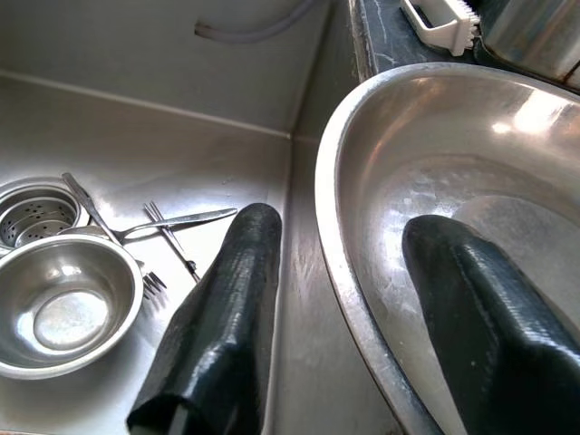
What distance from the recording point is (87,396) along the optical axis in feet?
0.97

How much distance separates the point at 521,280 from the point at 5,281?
0.37 meters

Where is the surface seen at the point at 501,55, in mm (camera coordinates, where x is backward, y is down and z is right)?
(-245, -105, 144)

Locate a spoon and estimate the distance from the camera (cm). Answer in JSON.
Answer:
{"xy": [186, 220], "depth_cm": 40.0}

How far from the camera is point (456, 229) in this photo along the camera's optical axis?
8.0 cm

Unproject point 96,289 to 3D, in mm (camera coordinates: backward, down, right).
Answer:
(-341, 74, -181)

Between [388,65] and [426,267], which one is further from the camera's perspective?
[388,65]

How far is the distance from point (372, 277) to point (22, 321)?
0.33 m

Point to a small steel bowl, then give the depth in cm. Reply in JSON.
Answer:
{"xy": [55, 303], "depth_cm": 32.8}

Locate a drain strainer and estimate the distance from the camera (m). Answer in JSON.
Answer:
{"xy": [33, 210], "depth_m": 0.396}

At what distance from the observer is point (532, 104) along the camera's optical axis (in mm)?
166

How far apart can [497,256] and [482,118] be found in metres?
0.12

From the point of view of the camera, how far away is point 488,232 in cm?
15.6

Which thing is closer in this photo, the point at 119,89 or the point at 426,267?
the point at 426,267

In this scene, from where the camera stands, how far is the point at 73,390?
0.29 m

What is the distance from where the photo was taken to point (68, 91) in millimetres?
469

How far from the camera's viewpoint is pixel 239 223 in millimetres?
87

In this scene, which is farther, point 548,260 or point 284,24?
point 284,24

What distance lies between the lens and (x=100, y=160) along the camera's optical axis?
423 mm

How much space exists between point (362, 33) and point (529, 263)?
0.569 ft
